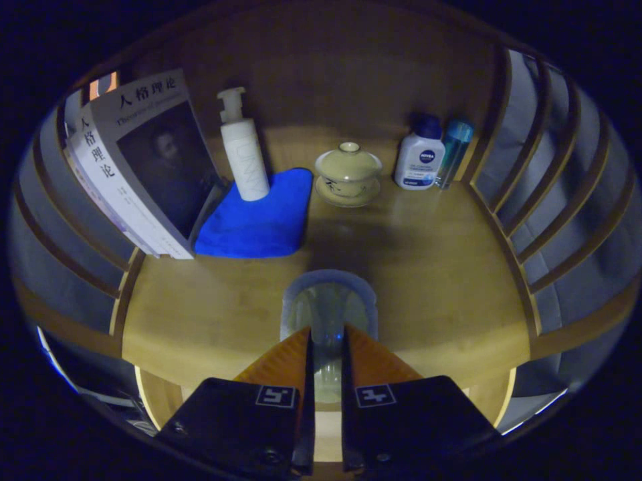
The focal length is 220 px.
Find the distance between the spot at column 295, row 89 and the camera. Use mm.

197 mm.

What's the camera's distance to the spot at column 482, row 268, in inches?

8.4 in.

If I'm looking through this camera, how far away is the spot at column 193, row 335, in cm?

18.8 cm.

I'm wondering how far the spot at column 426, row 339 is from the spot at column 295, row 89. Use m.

0.354 m.

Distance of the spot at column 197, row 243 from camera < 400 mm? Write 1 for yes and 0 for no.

1

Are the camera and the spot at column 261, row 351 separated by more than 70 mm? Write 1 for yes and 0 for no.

1

